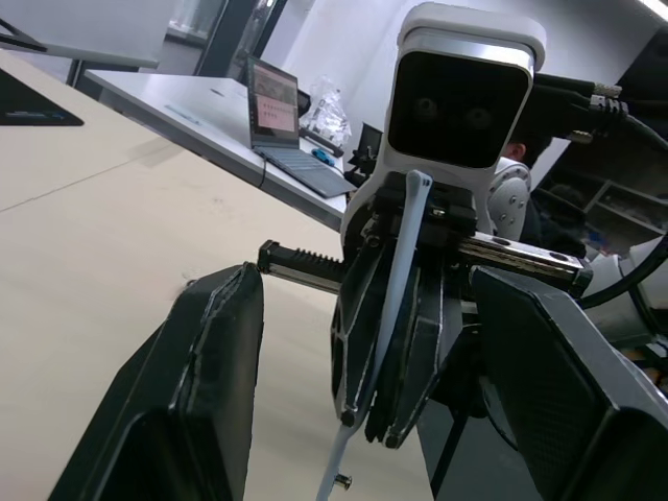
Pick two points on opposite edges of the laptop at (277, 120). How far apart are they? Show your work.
Actual size ≈ 35.2 cm
Edges: (247, 64), (317, 193)
Size in pixels = sqrt((317 - 247)^2 + (193 - 64)^2) = 147 px
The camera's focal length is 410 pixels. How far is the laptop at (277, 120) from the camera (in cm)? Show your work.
Depth = focal length * actual size / size in pixels = 410 * 35.2 / 147 = 98.2 cm
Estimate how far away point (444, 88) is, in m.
0.129
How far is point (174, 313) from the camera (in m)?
0.069
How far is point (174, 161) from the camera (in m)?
0.686
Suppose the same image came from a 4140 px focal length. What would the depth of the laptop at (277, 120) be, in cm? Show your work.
Depth = focal length * actual size / size in pixels = 4140 * 35.2 / 147 = 991.3 cm
